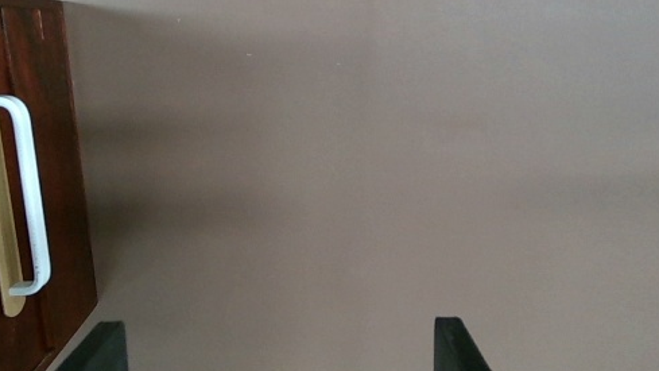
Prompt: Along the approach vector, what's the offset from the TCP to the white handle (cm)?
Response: The approach-axis offset between the TCP and the white handle is 25.9cm.

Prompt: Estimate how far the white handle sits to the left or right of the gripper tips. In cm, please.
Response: I need to move sideways to line up with the white handle, and the move is 22.6cm to the left.

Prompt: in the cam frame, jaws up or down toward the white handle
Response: In image space, the end effector points at the white handle after moving up.

